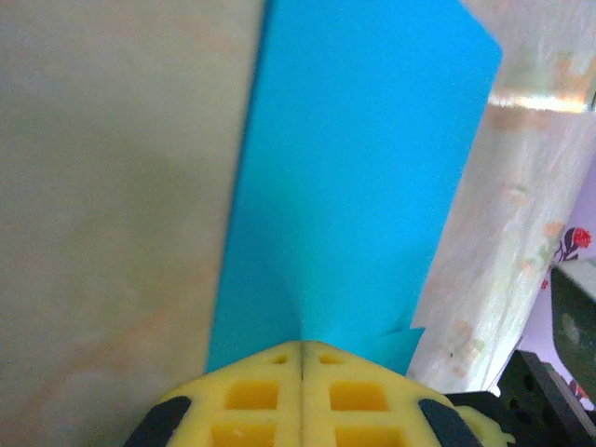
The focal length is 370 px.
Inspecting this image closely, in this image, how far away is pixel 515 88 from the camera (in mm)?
155

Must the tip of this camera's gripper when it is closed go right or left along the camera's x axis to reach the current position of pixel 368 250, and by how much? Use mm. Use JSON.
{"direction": "right", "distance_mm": 19}

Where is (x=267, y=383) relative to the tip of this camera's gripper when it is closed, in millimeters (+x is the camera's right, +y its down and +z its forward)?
(-7, 1, -24)

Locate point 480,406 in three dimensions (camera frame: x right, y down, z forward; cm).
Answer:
(7.1, 7.1, 14.1)

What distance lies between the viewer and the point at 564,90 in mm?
229

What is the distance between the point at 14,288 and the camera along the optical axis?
4.3 cm

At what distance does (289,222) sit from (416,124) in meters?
0.051

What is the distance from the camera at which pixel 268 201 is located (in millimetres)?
69

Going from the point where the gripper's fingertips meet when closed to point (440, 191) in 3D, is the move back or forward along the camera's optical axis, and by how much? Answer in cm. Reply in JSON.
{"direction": "forward", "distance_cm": 3.4}

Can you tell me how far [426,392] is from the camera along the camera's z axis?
0.217 feet

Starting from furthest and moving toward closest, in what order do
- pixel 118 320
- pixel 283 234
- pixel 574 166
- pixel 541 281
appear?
pixel 541 281, pixel 574 166, pixel 283 234, pixel 118 320

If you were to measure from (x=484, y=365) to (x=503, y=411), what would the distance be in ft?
0.912

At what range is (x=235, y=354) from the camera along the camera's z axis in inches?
3.04

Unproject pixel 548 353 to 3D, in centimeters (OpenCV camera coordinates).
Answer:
(41.8, 21.8, 60.5)

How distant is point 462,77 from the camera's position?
0.113 m

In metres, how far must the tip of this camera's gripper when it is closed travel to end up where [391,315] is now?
0.052

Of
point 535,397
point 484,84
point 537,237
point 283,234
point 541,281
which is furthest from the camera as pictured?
point 541,281

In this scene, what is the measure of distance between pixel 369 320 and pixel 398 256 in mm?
23

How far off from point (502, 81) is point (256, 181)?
0.408 feet

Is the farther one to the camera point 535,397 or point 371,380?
point 535,397

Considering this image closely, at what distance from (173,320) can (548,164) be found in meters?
0.299

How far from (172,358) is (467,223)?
14.6cm

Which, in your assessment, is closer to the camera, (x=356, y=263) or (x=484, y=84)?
(x=356, y=263)

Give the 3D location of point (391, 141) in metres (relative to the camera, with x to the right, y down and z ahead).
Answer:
(0.024, -0.021, 0.095)

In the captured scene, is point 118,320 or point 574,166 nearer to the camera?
point 118,320

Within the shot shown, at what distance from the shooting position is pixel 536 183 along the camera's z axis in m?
0.262

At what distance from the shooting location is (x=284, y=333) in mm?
88
